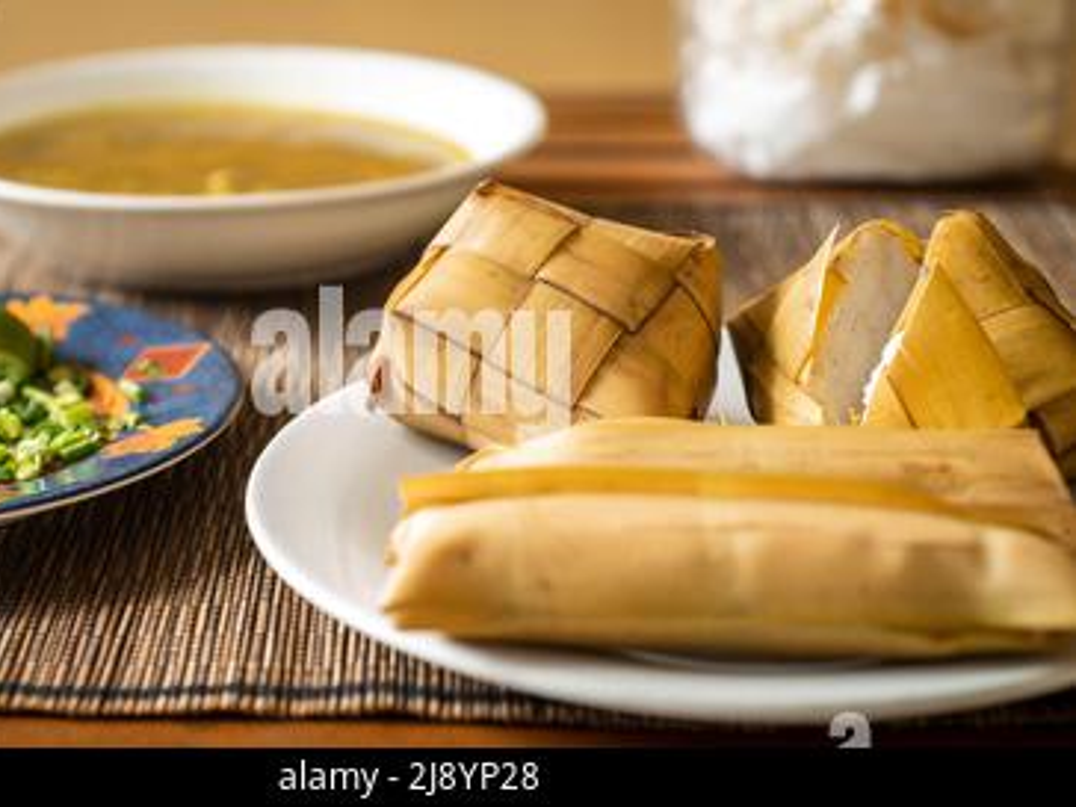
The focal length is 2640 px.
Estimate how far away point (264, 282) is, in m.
0.860
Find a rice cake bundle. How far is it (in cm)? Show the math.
Location: (515, 305)
Edge pixels: (379, 341), (719, 302)
Size in the image = √((719 − 379)² + (341 − 302)²) = 342 px
True size ≈ 8.8 cm
Distance = focal length × true size ÷ size in the image = 2640 × 8.8 ÷ 342 = 67.9 cm
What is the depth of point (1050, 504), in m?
0.595
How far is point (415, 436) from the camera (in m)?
0.690
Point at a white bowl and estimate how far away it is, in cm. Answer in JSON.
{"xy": [235, 217], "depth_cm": 82.3}
